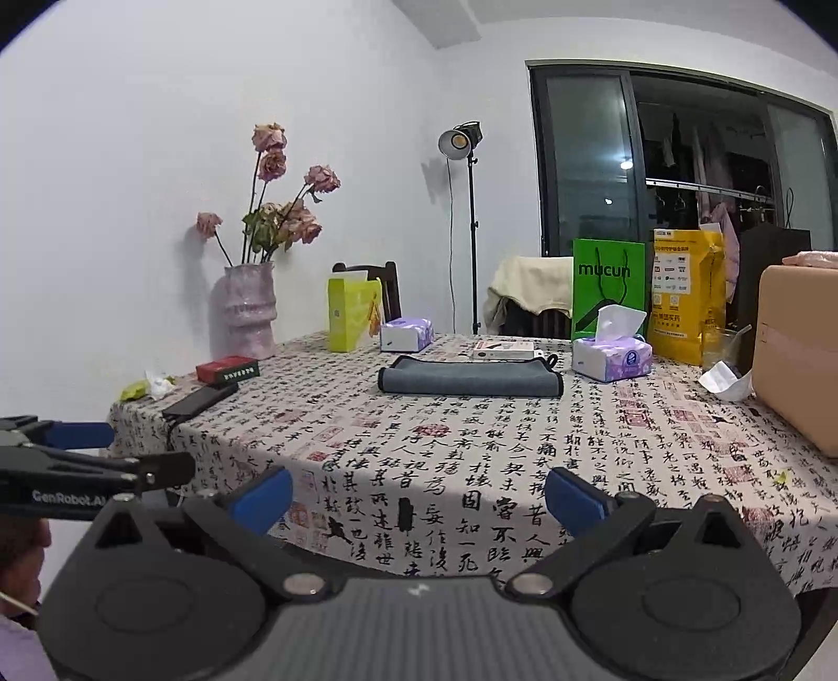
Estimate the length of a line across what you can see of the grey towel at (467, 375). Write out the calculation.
Physical span ≈ 29.0 cm
Endpoints: (378, 375), (560, 377)
Apparent span = √((560 − 378)² + (377 − 375)²) = 182 px
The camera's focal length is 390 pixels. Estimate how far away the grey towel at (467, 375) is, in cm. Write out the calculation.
Distance = focal length × physical span / apparent span = 390 × 29.0 / 182 = 62.1 cm
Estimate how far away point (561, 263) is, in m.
1.648
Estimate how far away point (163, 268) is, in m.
0.724
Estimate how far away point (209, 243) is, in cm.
83.8
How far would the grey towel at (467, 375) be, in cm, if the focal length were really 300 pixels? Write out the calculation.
Distance = focal length × physical span / apparent span = 300 × 29.0 / 182 = 47.8 cm
